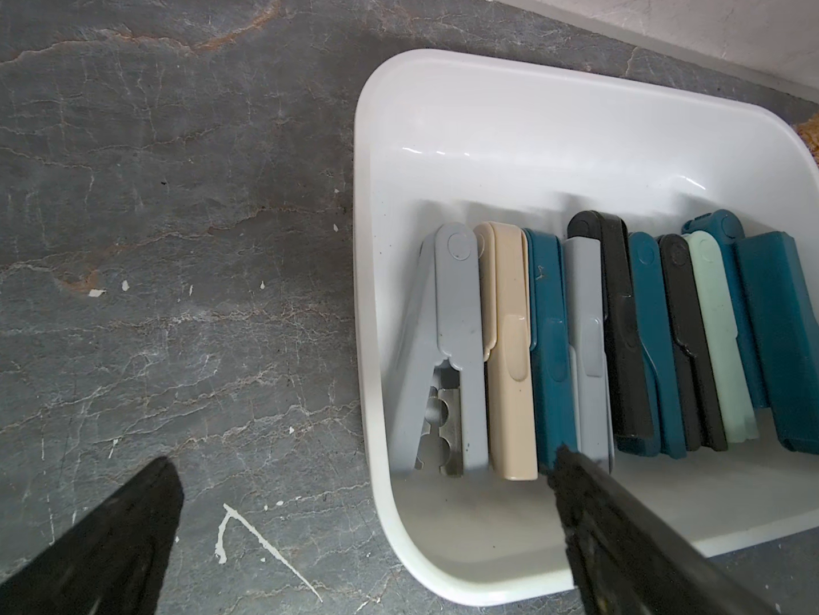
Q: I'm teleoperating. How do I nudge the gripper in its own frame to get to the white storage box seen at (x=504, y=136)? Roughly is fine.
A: Measured from the fingertips in the gripper frame, the white storage box seen at (x=504, y=136) lies 96 mm right, 43 mm up and 221 mm forward.
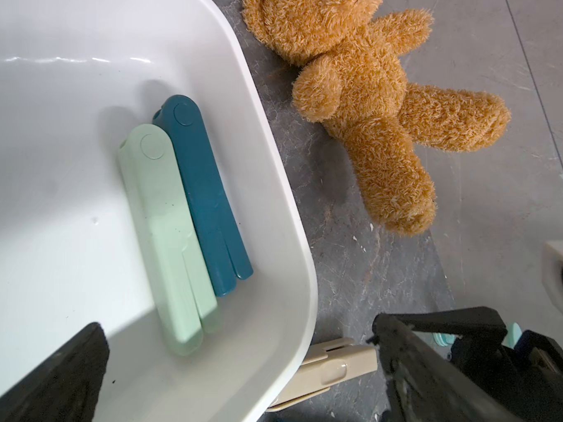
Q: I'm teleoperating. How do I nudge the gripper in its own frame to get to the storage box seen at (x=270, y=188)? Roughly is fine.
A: Measured from the fingertips in the gripper frame, the storage box seen at (x=270, y=188) lies 18 mm right, 3 mm up and 103 mm forward.
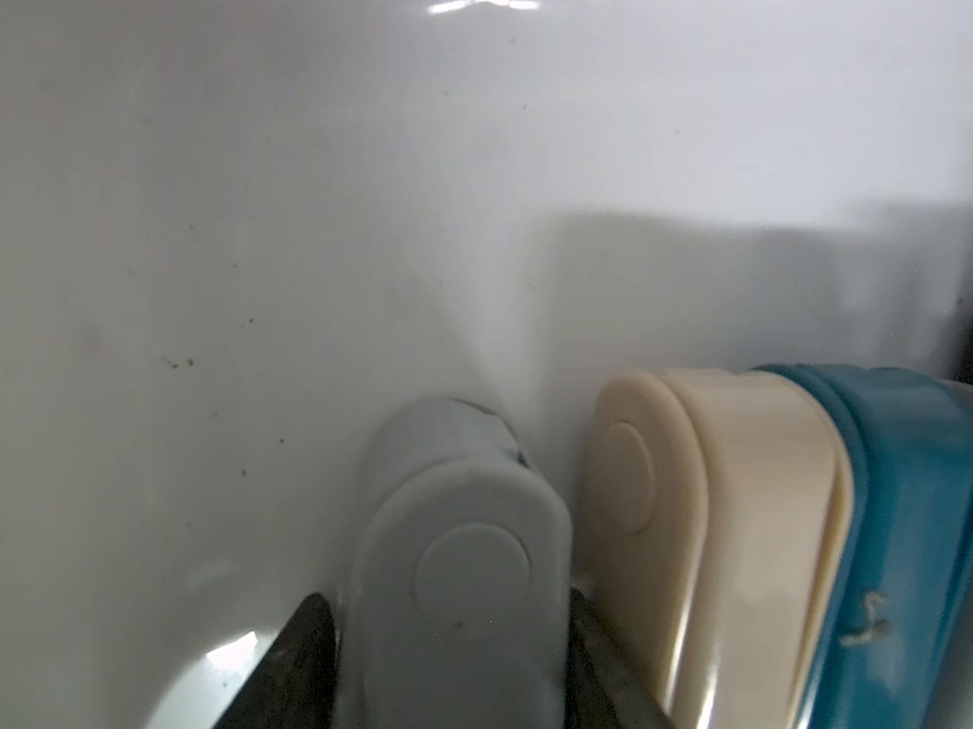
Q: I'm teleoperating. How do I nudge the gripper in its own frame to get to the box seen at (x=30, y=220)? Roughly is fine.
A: Measured from the fingertips in the gripper frame, the box seen at (x=30, y=220) lies 59 mm left, 69 mm up and 10 mm forward.
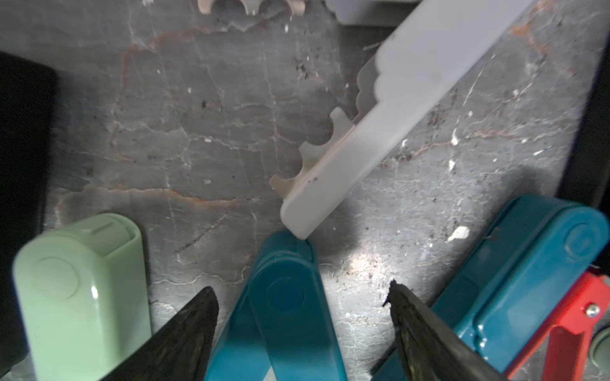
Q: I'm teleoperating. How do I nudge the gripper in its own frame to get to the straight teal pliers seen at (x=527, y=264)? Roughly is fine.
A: Measured from the fingertips in the gripper frame, the straight teal pliers seen at (x=527, y=264) lie 104 mm right, 11 mm up and 10 mm forward.
